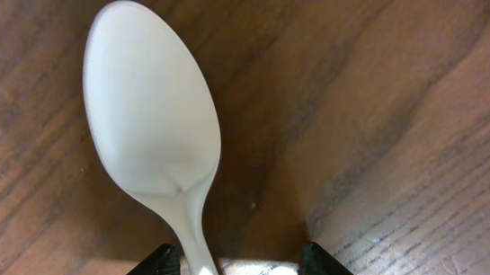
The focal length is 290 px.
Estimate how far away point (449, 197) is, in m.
0.091
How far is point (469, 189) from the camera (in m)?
0.090
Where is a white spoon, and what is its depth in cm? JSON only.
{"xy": [152, 117], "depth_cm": 8.8}
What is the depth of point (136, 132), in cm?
8.9
